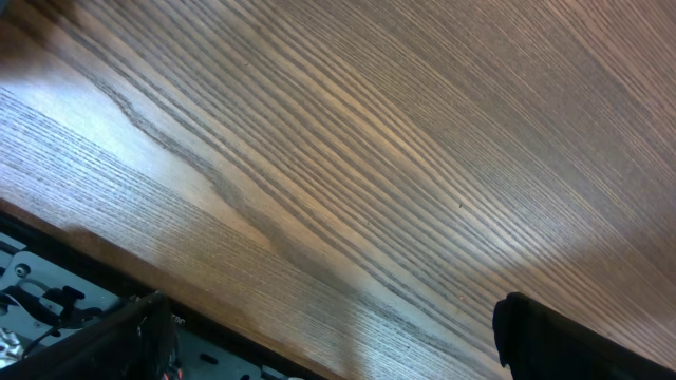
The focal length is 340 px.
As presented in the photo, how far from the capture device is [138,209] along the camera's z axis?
263 mm

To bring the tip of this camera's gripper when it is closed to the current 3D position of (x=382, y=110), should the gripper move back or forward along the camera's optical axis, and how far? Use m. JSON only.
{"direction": "forward", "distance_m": 0.158}

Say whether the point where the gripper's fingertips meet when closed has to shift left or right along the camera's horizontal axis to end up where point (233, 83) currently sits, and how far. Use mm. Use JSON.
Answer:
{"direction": "left", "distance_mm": 73}

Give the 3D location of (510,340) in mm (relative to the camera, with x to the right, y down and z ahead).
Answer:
(47, 41, 93)

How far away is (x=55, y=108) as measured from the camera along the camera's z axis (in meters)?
0.237

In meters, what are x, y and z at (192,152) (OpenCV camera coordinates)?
(-0.108, -0.029, 0.253)

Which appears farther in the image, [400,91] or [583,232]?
[583,232]

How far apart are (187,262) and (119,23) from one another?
0.179 meters

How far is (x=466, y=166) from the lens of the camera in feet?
0.891

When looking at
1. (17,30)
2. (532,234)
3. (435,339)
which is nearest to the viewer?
(17,30)

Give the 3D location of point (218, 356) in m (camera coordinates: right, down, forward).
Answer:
(-0.096, 0.131, 0.270)

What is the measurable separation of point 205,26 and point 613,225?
0.367 metres

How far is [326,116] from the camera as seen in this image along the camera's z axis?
0.252 meters

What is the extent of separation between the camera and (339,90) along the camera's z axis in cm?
24.7

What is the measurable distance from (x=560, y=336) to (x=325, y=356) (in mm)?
281

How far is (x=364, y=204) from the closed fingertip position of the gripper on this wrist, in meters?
0.183

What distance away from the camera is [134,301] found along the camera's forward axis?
252 millimetres

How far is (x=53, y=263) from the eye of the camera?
0.792 feet

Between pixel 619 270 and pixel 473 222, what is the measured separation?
157mm

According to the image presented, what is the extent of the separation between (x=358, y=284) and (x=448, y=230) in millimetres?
90

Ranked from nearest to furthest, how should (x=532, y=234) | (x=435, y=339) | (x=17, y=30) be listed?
(x=17, y=30) < (x=532, y=234) < (x=435, y=339)

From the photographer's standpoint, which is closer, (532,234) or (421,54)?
(421,54)

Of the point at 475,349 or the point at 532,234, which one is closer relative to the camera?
the point at 532,234

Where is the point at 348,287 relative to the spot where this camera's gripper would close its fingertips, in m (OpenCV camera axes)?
(0.009, 0.050, 0.203)

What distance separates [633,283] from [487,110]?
231mm

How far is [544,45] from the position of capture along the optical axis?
24.8 centimetres

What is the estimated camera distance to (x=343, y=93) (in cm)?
24.8
